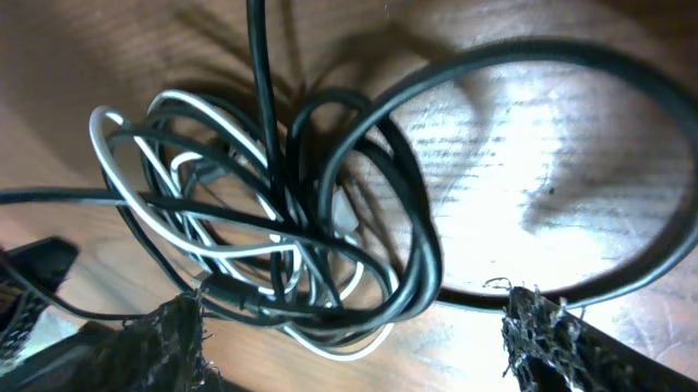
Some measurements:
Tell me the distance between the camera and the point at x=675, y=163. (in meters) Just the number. 0.077
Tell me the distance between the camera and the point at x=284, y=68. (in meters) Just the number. 0.108
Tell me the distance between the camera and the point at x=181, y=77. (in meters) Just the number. 0.132
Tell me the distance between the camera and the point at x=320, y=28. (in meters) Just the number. 0.096
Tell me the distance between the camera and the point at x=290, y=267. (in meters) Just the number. 0.160
